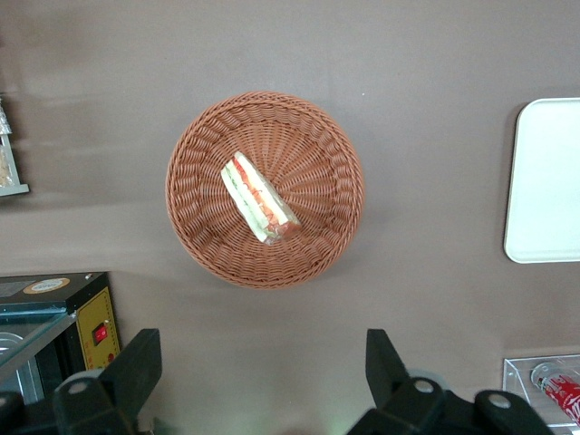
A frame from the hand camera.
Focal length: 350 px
In the direction the gripper is pointing, how far off is the round reddish-brown wicker basket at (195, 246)? (Unit: inches) A rough figure will do.
Answer:
~15 inches
How does the arm need to move the fingertips, in the gripper frame, to reach the sandwich? (Unit: inches) A rough figure will do.
Answer:
1 inch to the left, 1 inch up and 13 inches forward
How far is the round reddish-brown wicker basket displaced sideways from the gripper fingers? (Unit: inches) A rough figure will do.
Answer:
5 inches to the left
